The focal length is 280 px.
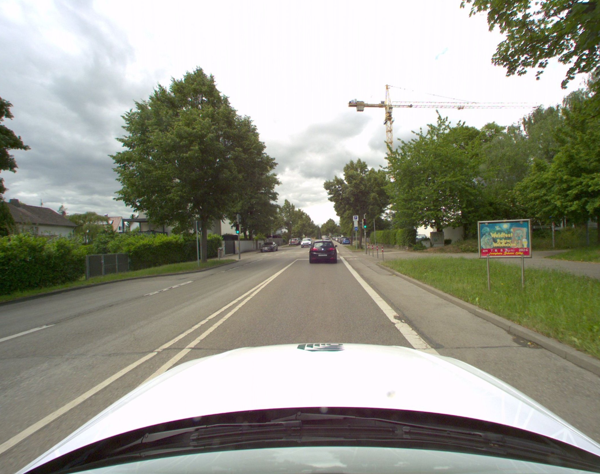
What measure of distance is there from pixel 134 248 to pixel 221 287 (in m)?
17.1

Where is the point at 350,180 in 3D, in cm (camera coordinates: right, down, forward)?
(569, -620, 3062)

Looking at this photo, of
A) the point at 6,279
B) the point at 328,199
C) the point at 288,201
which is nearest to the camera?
the point at 6,279

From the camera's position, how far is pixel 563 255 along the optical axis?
14711 millimetres

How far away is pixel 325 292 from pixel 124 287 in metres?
8.20

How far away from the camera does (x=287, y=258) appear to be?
909 inches

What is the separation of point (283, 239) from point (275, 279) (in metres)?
65.2

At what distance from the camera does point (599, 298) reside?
4308 mm

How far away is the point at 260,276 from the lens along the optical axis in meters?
12.1

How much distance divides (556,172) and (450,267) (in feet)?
34.6

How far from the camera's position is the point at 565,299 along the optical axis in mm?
4903

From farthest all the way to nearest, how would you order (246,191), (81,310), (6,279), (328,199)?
(328,199), (246,191), (6,279), (81,310)

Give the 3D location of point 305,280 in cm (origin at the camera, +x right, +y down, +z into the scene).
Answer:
(25, 159, 1040)

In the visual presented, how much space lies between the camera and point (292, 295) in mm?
7793

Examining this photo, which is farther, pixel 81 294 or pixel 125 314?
pixel 81 294

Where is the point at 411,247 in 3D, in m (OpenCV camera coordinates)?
(10.23, 0.94, 24.92)

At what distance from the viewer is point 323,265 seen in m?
15.9

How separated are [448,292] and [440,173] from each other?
1684 cm

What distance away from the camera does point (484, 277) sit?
799cm

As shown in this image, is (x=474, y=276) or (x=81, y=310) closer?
(x=81, y=310)

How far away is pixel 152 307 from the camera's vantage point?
22.9 ft

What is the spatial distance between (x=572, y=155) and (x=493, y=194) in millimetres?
11030
